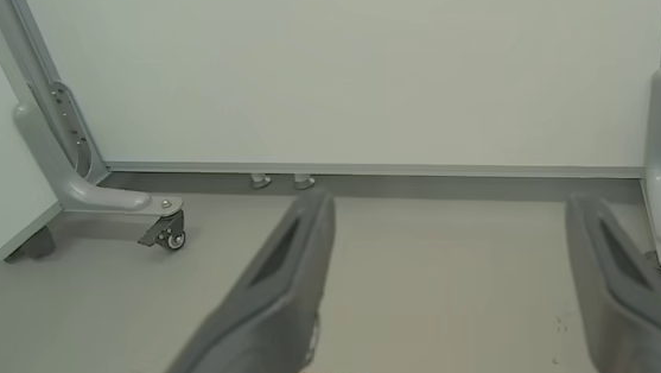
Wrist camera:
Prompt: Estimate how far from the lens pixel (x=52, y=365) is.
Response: 850 millimetres.

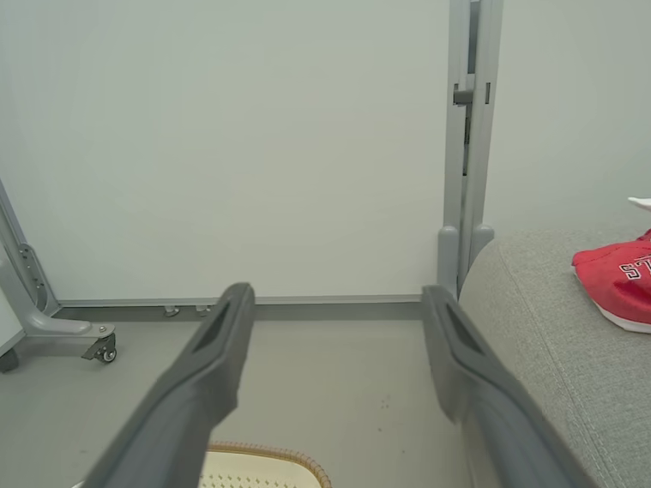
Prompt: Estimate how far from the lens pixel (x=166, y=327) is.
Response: 1042 millimetres.

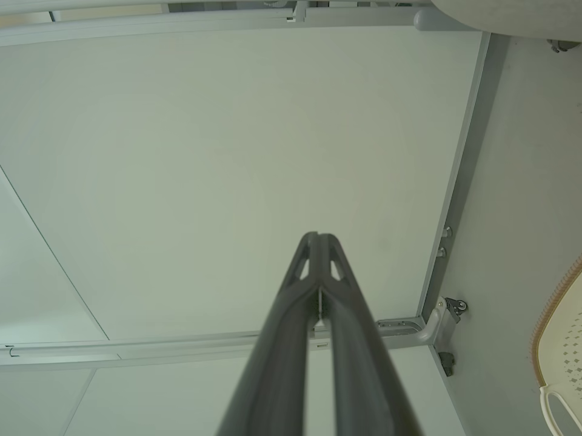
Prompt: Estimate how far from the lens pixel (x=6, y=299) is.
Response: 1012 millimetres.

